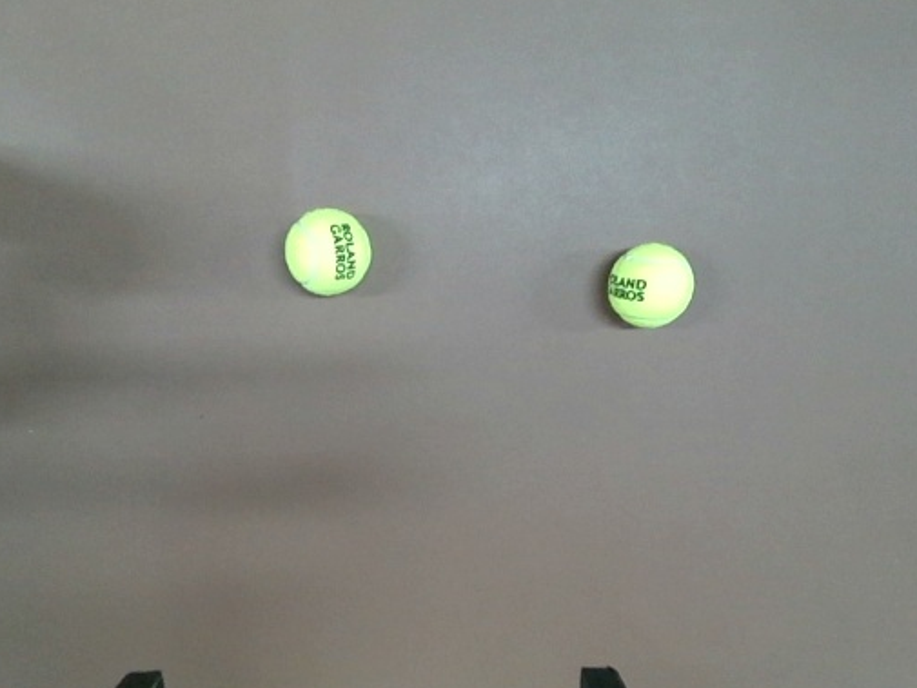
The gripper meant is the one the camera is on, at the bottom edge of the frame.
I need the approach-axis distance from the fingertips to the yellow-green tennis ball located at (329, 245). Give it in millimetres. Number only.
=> 407
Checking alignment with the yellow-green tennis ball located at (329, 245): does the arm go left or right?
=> left
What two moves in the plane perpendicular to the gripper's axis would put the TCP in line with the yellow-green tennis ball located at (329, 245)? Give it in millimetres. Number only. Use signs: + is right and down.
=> (-56, -155)
